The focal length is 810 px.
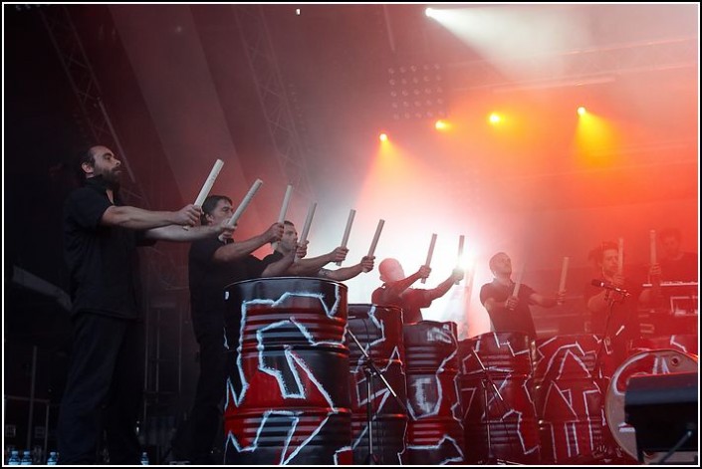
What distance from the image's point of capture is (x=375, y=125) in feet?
28.3

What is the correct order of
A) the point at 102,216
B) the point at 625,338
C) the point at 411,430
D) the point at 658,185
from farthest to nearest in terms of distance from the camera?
the point at 658,185, the point at 625,338, the point at 411,430, the point at 102,216

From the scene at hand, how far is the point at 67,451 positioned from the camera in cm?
318

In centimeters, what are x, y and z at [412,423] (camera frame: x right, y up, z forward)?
(32, -97, 419)

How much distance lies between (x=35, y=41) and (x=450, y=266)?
186 inches

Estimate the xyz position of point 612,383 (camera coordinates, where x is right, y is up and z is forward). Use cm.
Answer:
(130, -74, 403)

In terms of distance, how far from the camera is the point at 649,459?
3.48 metres

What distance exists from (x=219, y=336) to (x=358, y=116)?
15.0 feet

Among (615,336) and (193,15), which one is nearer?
(615,336)

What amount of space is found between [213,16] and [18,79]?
1.76m

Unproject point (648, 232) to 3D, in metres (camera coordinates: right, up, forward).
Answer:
(3.22, 0.02, 8.80)

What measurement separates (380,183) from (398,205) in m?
0.32

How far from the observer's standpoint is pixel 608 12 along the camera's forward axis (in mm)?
7371

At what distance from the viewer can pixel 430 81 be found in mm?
8109

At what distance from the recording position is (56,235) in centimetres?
677

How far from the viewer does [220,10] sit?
716 centimetres

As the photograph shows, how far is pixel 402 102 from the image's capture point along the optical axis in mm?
8266

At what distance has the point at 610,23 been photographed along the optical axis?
756 cm

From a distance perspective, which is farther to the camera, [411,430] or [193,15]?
[193,15]

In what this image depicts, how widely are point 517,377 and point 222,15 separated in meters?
4.24

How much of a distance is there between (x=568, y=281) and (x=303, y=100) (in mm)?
3550

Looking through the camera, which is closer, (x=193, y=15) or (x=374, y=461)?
(x=374, y=461)

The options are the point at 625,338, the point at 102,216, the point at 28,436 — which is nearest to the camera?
the point at 102,216
